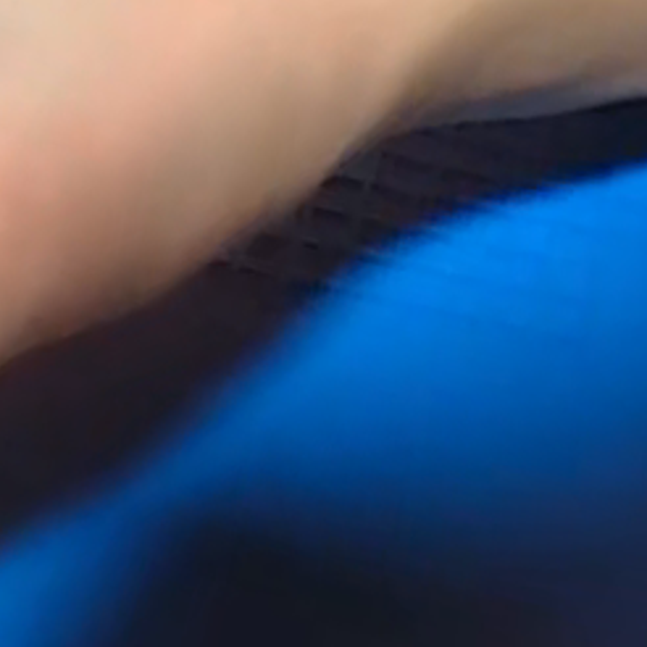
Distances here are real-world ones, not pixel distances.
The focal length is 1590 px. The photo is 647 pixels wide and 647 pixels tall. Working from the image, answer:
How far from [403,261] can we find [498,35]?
0.059 metres

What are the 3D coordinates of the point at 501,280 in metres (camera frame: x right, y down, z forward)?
(0.028, -0.007, 0.253)

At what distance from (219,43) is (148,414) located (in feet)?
0.236

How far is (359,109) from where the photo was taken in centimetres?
18.8

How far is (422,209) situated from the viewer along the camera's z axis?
0.856 ft

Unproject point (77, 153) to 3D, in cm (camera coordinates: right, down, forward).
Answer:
(-2.6, -1.8, 16.7)

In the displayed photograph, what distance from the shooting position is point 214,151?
178mm

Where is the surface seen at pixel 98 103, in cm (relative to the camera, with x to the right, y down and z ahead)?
(-2.4, -2.4, 17.0)

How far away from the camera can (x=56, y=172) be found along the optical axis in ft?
0.544

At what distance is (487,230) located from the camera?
0.849ft

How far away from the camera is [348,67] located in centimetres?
18.5

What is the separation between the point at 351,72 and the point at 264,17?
0.012 meters

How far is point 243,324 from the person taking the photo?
0.796 feet

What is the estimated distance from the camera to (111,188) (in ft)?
0.552

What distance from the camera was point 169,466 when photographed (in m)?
0.227
